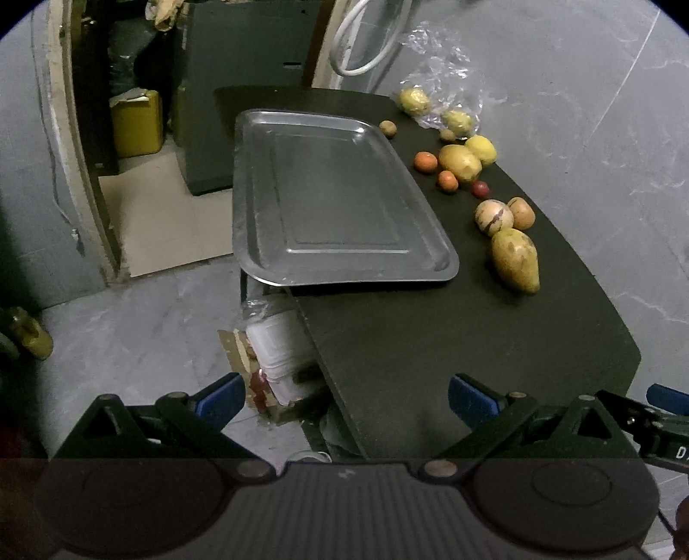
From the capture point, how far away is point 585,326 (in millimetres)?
334

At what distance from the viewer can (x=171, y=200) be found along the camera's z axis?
49.02 inches

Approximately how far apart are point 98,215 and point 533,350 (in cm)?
112.6

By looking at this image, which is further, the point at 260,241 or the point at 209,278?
the point at 209,278

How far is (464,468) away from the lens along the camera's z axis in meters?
0.057

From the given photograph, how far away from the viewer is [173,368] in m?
0.882

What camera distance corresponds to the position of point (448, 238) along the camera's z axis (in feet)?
1.040

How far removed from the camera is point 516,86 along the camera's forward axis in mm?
442

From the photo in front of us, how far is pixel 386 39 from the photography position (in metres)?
0.655

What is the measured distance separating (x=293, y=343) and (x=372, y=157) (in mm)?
481

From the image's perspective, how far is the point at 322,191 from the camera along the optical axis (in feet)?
1.071

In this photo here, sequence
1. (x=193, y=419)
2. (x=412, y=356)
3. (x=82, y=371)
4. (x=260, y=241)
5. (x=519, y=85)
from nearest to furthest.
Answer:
(x=193, y=419) → (x=412, y=356) → (x=260, y=241) → (x=519, y=85) → (x=82, y=371)

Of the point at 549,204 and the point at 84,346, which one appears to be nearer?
the point at 549,204

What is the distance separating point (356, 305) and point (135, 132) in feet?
5.600

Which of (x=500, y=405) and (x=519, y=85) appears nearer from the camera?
(x=500, y=405)

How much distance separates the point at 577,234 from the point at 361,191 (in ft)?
1.286

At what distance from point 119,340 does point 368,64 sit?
113.2 centimetres

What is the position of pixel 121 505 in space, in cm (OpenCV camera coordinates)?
(-4.1, 3.8, 3.7)

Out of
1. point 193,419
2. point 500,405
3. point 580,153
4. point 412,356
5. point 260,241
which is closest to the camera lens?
point 193,419

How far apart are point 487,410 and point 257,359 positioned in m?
0.670

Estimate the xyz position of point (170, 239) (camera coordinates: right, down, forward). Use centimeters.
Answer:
(-71.8, -23.7, 113.5)

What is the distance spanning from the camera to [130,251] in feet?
3.445

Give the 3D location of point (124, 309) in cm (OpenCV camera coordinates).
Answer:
(-78.9, 4.0, 92.5)
